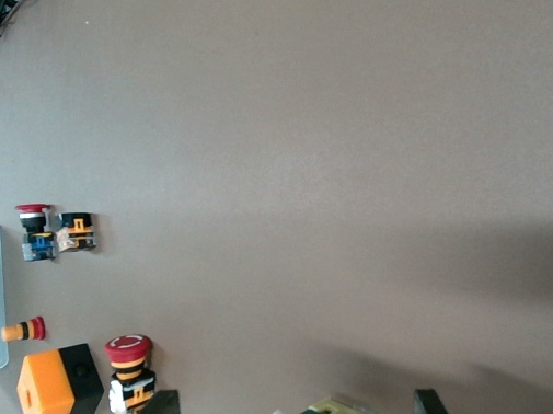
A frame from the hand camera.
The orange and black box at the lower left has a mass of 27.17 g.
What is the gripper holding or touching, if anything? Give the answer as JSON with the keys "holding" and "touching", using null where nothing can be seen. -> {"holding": null, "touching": null}
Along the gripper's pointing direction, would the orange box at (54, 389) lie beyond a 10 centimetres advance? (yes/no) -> yes
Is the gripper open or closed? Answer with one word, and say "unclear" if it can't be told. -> Unclear
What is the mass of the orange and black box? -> 27.17 g
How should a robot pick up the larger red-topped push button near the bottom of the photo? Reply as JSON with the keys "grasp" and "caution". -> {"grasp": "close the jaws gently around the body below the red cap", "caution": "avoid pressing the cap or pulling on the contact blocks"}
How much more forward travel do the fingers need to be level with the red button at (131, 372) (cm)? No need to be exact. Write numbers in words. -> twenty-two centimetres
